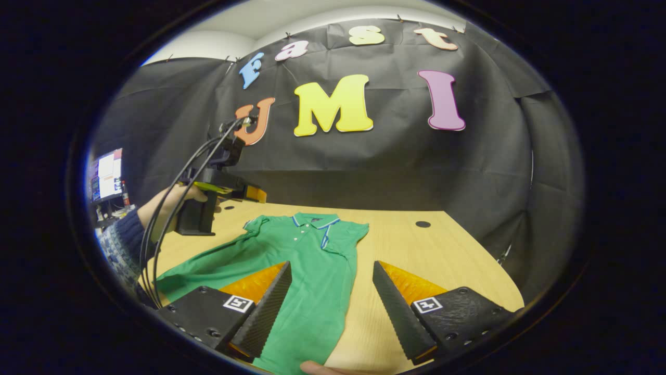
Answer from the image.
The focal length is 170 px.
Input: Would you say the spot at <255, 205> is behind the spot at <385, 290>, depth-wise, from the camera's view?
(A) Yes
(B) No
Output: A
Input: Is the spot at <269, 77> more distant from the camera than 500 mm?
(A) No
(B) Yes
Output: B
Input: depth of the spot at <361, 237>
(A) 438 mm
(B) 707 mm
Output: A
